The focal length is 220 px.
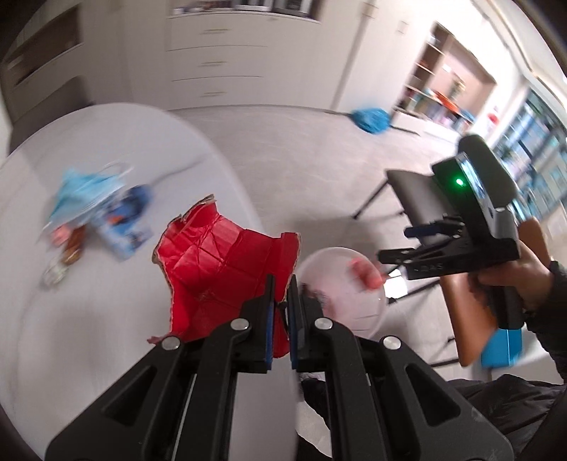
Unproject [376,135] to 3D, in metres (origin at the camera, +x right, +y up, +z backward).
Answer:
(1.022, 1.009, -1.981)

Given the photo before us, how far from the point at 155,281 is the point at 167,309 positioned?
0.037 metres

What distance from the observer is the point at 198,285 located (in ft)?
0.397

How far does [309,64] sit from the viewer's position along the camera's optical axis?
4.890 feet

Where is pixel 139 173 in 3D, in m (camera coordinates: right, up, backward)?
(-0.228, 0.094, -0.294)

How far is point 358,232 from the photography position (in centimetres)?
126.1

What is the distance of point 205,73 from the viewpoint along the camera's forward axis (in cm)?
138.8

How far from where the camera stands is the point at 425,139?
2.363 meters

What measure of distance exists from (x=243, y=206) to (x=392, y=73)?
237.0 centimetres

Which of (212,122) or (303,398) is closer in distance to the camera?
(303,398)

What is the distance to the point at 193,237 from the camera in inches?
5.02

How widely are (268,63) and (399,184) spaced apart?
4.822 ft

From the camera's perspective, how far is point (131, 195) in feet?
0.757

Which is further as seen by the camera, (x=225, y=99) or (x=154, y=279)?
(x=225, y=99)

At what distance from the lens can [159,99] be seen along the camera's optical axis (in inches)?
57.36

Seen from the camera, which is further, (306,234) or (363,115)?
(363,115)

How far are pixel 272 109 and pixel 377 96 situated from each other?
115.9 centimetres
